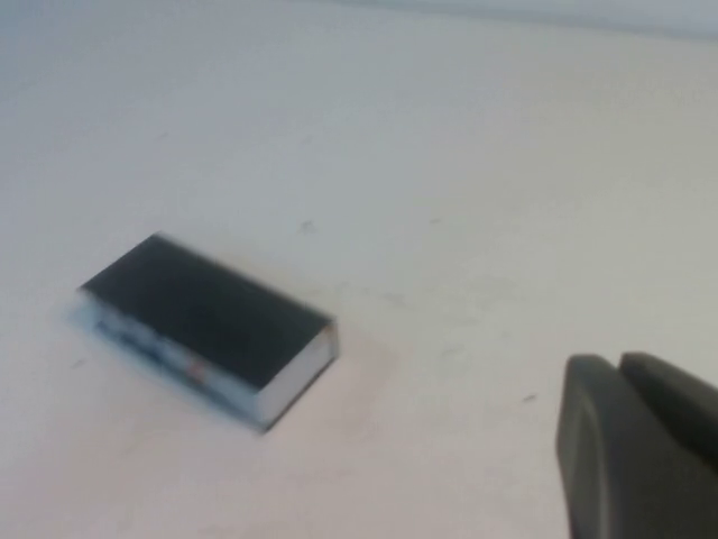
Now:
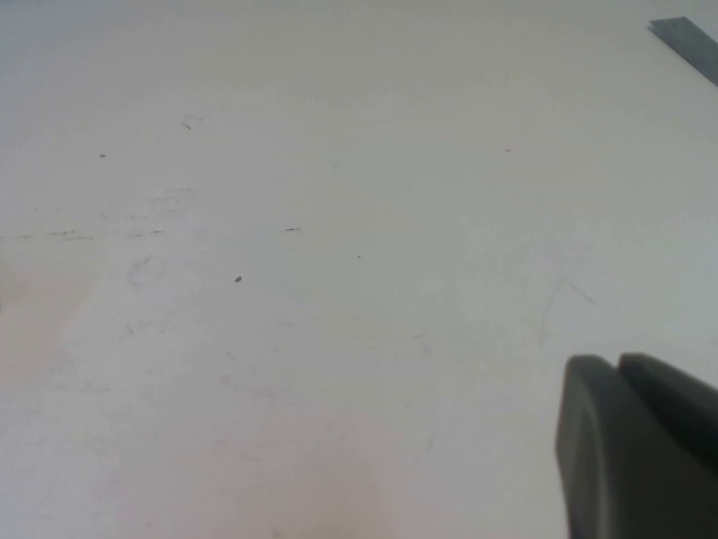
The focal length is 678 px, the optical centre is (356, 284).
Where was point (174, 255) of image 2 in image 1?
[500, 338]
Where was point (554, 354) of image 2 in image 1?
out of view
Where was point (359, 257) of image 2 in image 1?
hidden
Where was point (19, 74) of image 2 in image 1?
[386, 103]
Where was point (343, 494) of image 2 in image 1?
out of view
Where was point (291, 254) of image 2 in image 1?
hidden
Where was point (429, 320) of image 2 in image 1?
out of view
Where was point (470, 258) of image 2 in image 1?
out of view
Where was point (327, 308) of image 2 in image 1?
hidden
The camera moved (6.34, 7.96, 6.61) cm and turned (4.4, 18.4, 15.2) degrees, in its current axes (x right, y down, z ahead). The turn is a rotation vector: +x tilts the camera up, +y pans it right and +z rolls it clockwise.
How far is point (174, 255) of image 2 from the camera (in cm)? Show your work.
Match in image 1: (500, 338)
Lens distortion: small
Without the rotation = (500, 338) rotated by (-4.4, -18.4, -15.2) degrees = (298, 378)
Disparity in x = 298 - 174 = 124 px
Pixels from centre = 298 - 356 = -58 px
Depth = (focal length * move right - pixels from centre * move ahead) / disparity = (678 * 6.34 - (-58) * 6.61) / 124 = (4298.52 - (-383.38)) / 124 = 4681.9 / 124 = 37.8 cm
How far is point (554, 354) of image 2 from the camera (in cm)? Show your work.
Match in image 1: out of view, so can't triangulate
Depth: about 31.6 cm
